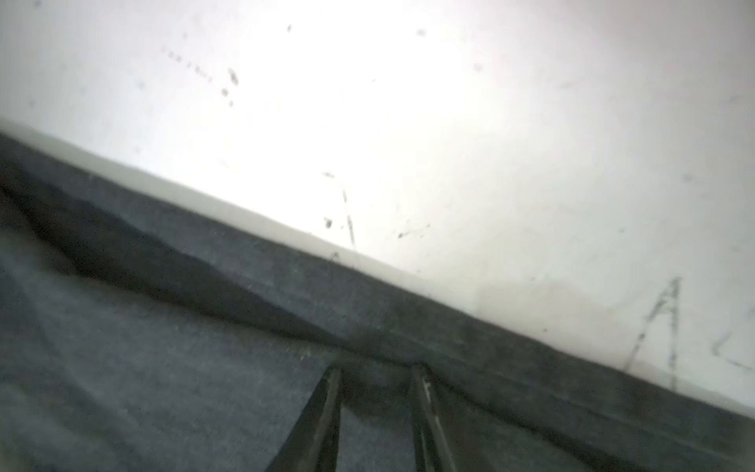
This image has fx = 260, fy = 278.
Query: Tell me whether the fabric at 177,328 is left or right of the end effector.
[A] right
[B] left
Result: [B]
